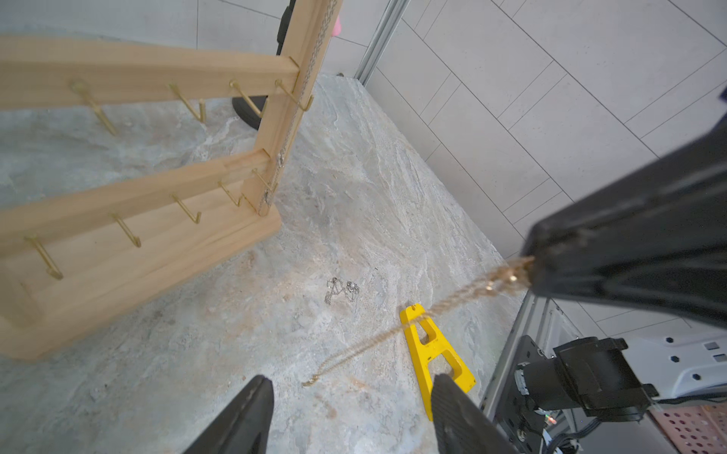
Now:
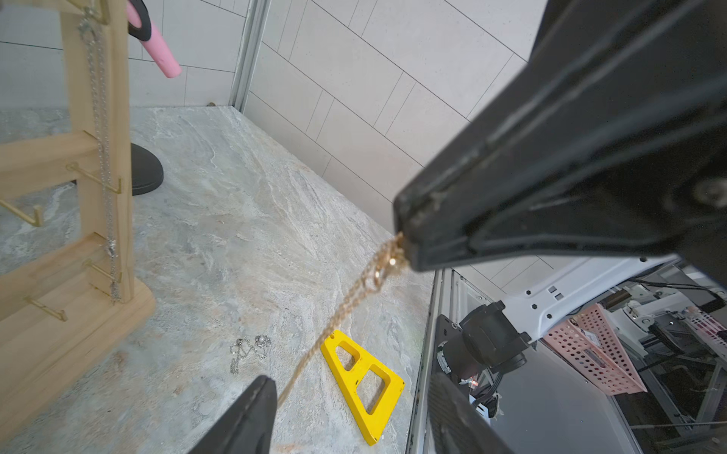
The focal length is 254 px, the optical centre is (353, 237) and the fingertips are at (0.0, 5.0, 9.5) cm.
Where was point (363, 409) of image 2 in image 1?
[431, 385]
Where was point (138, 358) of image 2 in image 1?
[263, 261]
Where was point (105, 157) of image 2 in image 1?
[306, 78]
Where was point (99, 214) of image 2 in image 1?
[273, 132]
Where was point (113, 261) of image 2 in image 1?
[278, 171]
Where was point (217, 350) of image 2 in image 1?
[317, 279]
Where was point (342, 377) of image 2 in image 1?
[416, 347]
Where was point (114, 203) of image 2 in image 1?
[297, 119]
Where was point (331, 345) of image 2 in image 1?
[411, 315]
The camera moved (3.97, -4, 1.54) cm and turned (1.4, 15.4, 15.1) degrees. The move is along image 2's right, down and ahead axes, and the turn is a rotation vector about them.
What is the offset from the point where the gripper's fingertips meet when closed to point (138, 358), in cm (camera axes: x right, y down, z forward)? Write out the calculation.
Match in image 1: (263, 261)
Lens distortion: small, but non-square pixels can throw off triangulation
Depth by eye ~ 24.8 cm
Right of the camera ~ -21.1 cm
Down from the camera ~ 11.1 cm
Offset = (right, down, depth) - fingertips = (-21.1, 11.1, 24.8) - (0.0, 5.0, 9.5) = (-21.1, 6.1, 15.3) cm
Between the fingers? no
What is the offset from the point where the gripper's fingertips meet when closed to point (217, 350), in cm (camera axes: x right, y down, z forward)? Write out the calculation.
Match in image 1: (317, 279)
Lens distortion: small, but non-square pixels can throw off triangulation
Depth by eye ~ 28.8 cm
Right of the camera ~ -15.4 cm
Down from the camera ~ 12.0 cm
Offset = (right, down, depth) - fingertips = (-15.4, 12.0, 28.8) - (0.0, 5.0, 9.5) = (-15.4, 7.0, 19.3) cm
Between the fingers? no
